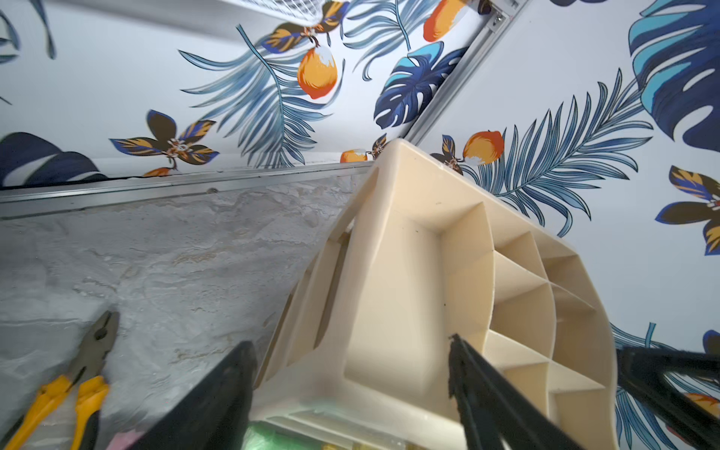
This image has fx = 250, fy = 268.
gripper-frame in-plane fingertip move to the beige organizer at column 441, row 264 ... 0.076 meters to the right / 0.049 meters down
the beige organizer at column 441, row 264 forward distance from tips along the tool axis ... 0.114 meters
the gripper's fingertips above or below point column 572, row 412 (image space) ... above
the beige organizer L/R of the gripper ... right
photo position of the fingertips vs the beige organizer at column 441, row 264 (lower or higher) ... lower
